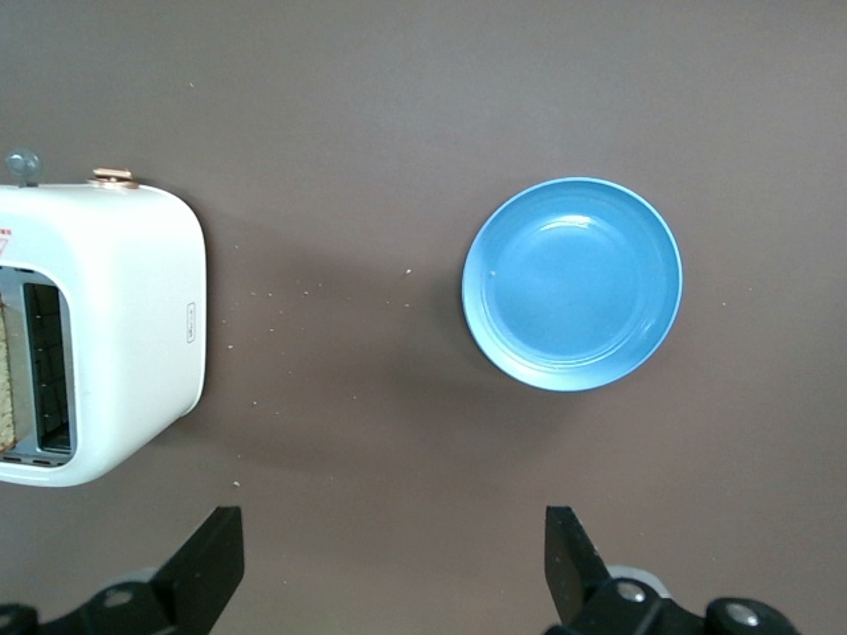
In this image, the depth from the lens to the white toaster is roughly 0.351 meters.
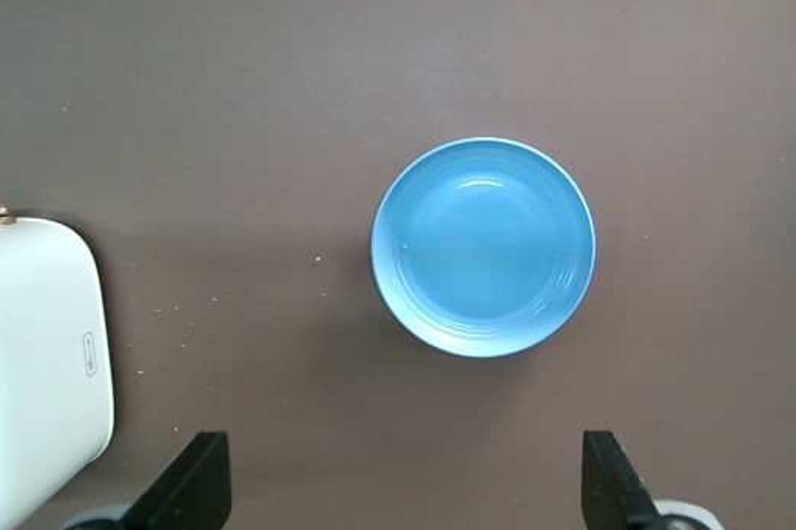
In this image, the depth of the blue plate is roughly 0.546 meters.
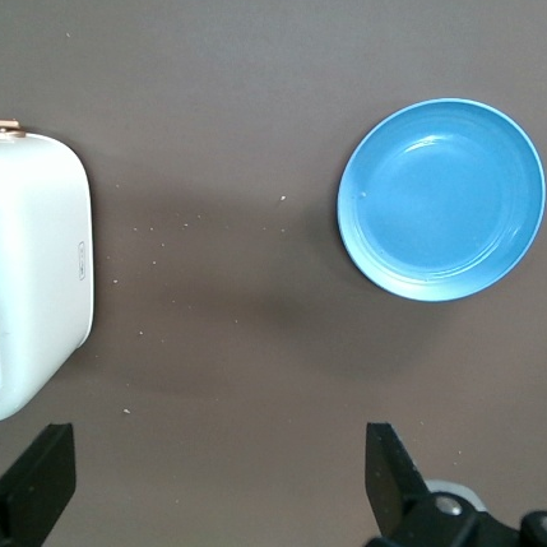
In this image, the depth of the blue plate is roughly 0.490 meters.
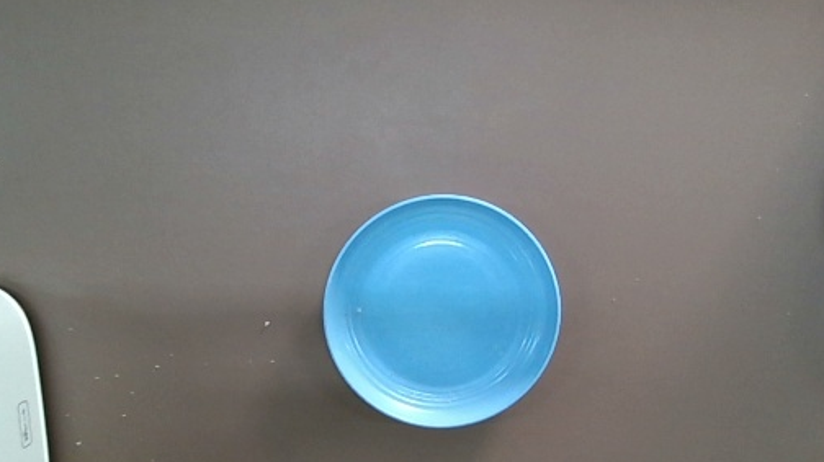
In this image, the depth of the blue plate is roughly 0.546 meters.
